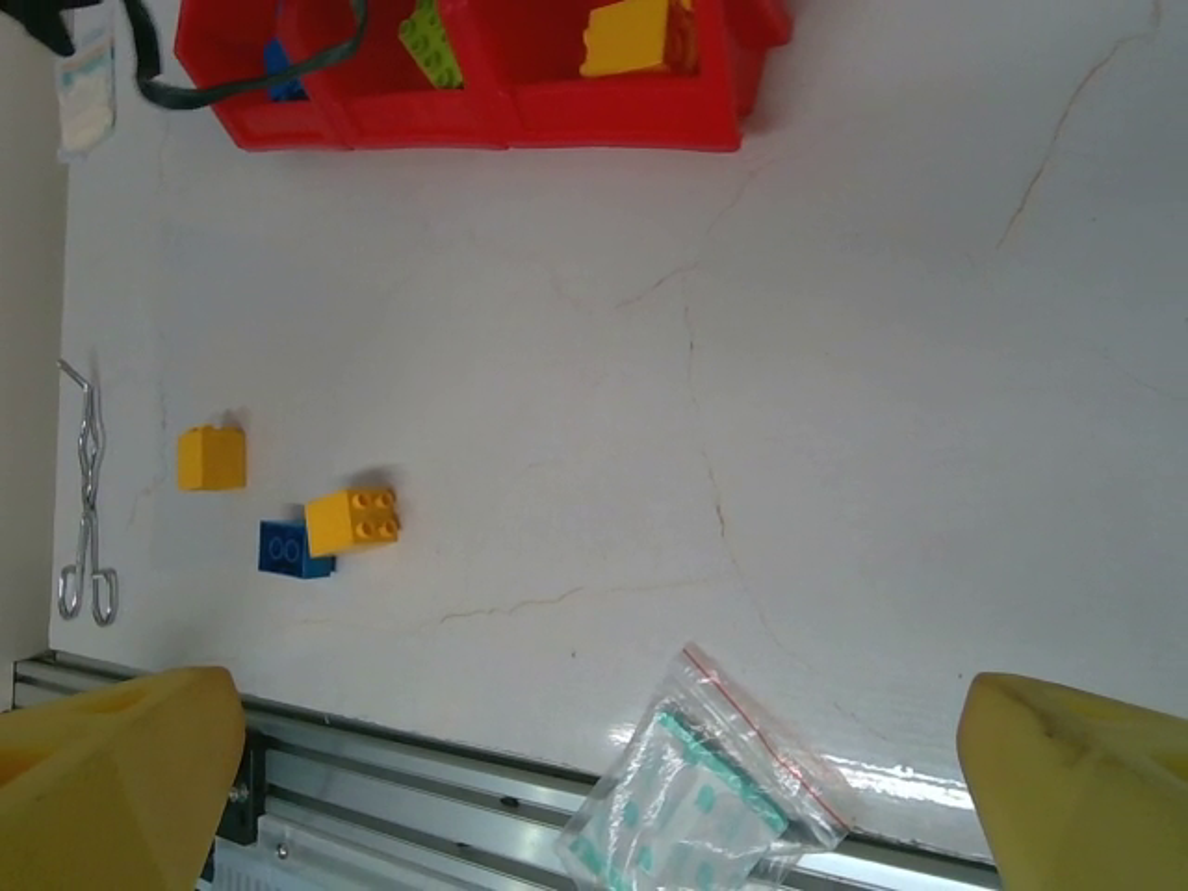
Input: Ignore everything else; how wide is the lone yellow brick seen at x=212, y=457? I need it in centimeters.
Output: 4.5 centimeters or so.
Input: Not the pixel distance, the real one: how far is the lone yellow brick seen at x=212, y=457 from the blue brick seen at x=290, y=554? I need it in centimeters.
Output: Estimated: 10.9 centimeters.
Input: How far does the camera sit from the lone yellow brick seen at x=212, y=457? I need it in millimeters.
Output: 490 millimeters from the camera.
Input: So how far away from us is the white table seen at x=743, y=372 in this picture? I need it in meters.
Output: 0.307 meters from the camera.
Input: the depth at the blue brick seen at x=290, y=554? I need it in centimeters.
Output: Depth: 43.6 centimeters.
